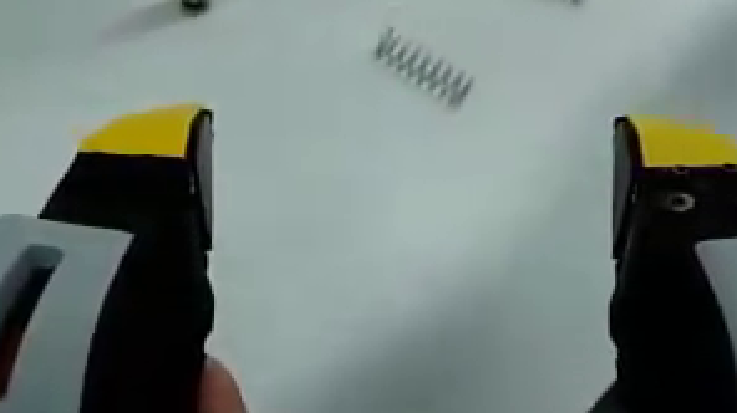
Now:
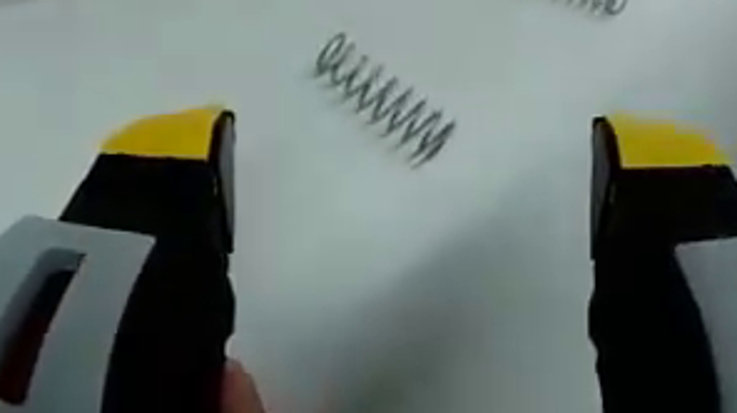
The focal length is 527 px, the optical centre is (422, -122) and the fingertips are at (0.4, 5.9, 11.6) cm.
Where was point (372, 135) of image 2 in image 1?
[419, 95]
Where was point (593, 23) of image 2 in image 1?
[565, 11]
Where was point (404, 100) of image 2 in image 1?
[440, 68]
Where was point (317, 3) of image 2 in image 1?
[368, 17]
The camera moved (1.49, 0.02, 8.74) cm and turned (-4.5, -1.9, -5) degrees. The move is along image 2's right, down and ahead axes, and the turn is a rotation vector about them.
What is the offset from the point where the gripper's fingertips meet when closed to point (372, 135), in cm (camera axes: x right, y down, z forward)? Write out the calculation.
Same point in image 1: (419, 95)
Lens distortion: noticeable, but triangulation still works here
Corrected for the turn = (419, 95) rotated by (4.5, 1.9, 5) degrees = (420, 48)
Shift in y = 48 - 135 = -87 px
Pixels from centre = 48 - (-122) = 170 px
Depth = (focal length · move down - pixels from centre · move ahead) / shift = (527 · 0.02 - 170 · 8.74) / (-87) = (10.54 - 1485.8) / (-87) = -1475.26 / (-87) = 17.0 cm
Right of the camera ≈ -1.8 cm
Down from the camera ≈ 9.1 cm
From the fingertips = (right, down, depth) - fingertips = (-1.8, 9.1, 17.0) - (0.4, 5.9, 11.6) = (-2.2, 3.2, 5.4) cm
Between the fingers? no
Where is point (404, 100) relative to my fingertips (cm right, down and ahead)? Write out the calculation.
Same point in image 1: (440, 68)
Lens distortion: small
Corrected for the turn = (440, 68) rotated by (4.5, 1.9, 5) degrees = (442, 24)
Shift in y = 24 - 100 = -76 px
Pixels from centre = 24 - (-122) = 146 px
Depth = (focal length · move down - pixels from centre · move ahead) / shift = (527 · 0.02 - 146 · 8.74) / (-76) = (10.54 - 1276.04) / (-76) = -1265.5 / (-76) = 16.7 cm
Right of the camera ≈ -0.6 cm
Down from the camera ≈ 7.5 cm
From the fingertips = (right, down, depth) - fingertips = (-0.6, 7.5, 16.7) - (0.4, 5.9, 11.6) = (-1.0, 1.6, 5.1) cm
Between the fingers? no
